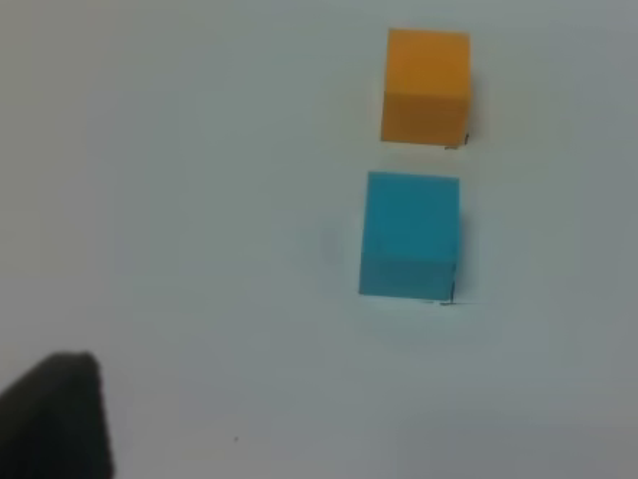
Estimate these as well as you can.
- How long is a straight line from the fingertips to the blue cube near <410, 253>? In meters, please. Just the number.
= 0.244
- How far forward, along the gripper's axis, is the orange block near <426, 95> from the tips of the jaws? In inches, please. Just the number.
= 11.4
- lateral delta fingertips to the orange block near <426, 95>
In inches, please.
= 1.3 to the right
